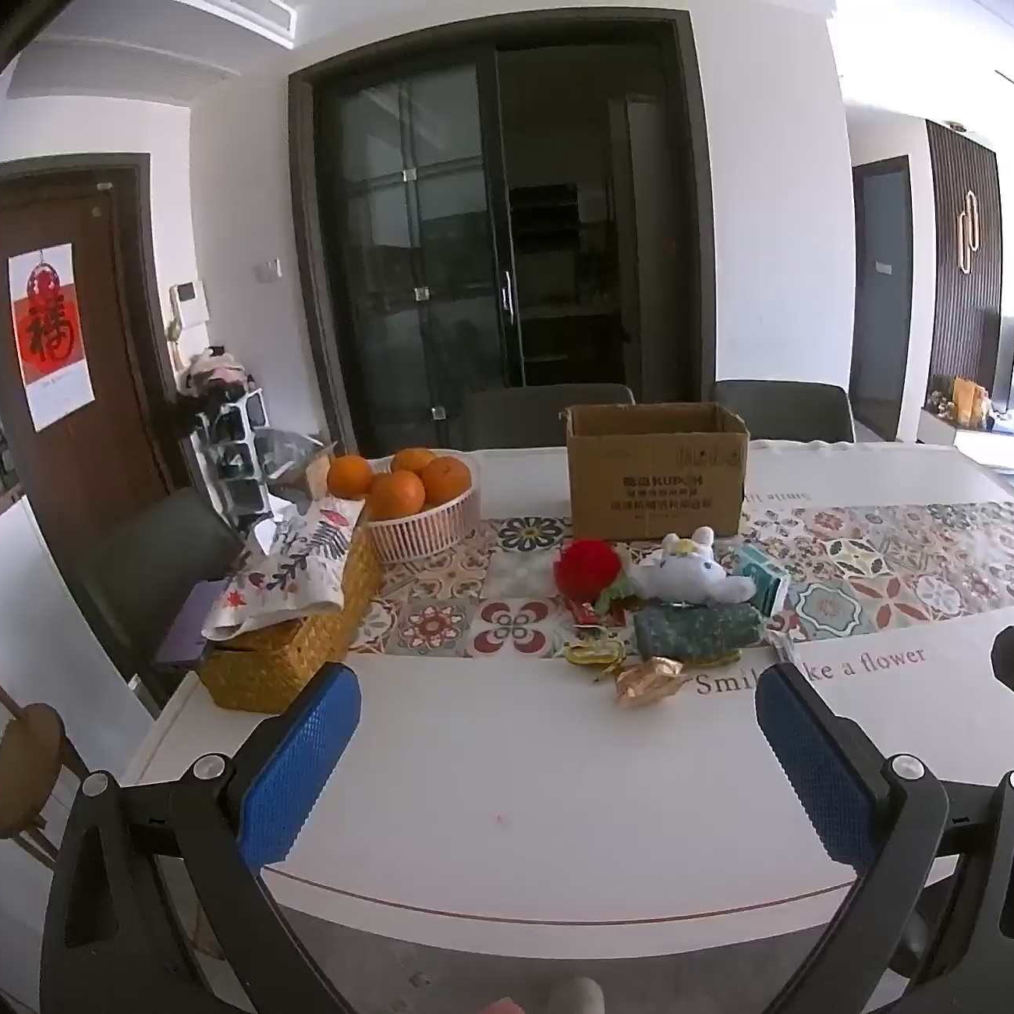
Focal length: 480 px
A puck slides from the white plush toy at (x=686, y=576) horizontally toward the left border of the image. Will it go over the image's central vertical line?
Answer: yes
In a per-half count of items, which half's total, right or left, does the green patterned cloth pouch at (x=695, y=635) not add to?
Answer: left
